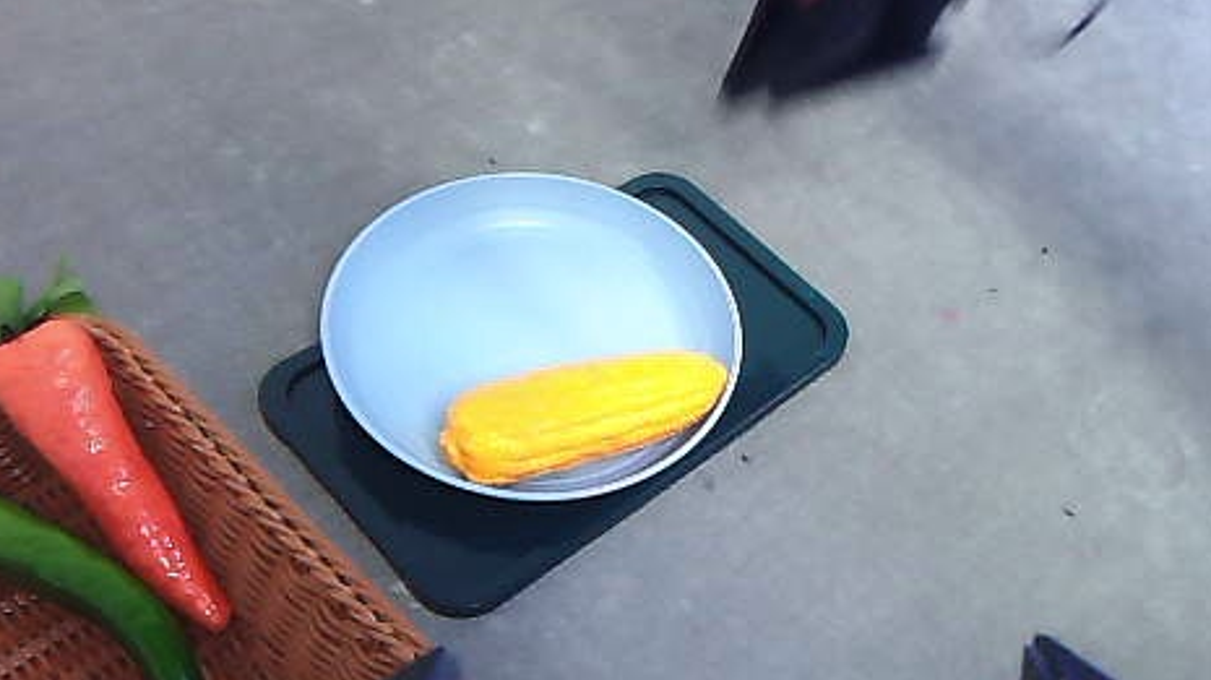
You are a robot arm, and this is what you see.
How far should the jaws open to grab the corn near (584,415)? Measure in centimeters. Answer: Probably around 4.9 centimeters.
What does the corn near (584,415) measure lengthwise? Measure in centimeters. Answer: Estimated 14.4 centimeters.
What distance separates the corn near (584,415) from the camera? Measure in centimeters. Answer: Estimated at 54.4 centimeters.
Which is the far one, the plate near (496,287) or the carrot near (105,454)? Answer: The plate.
